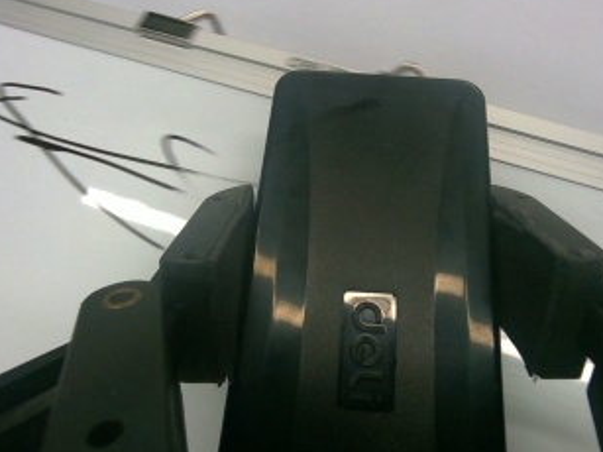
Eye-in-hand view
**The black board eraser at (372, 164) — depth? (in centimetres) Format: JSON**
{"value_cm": 8.4}

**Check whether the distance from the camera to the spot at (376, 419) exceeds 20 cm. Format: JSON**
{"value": false}

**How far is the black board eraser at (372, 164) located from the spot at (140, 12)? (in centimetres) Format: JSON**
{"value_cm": 10.9}

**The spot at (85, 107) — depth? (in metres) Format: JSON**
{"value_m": 0.140}

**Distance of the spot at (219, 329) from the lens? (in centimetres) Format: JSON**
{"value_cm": 7.1}

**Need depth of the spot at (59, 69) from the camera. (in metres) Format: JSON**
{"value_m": 0.146}

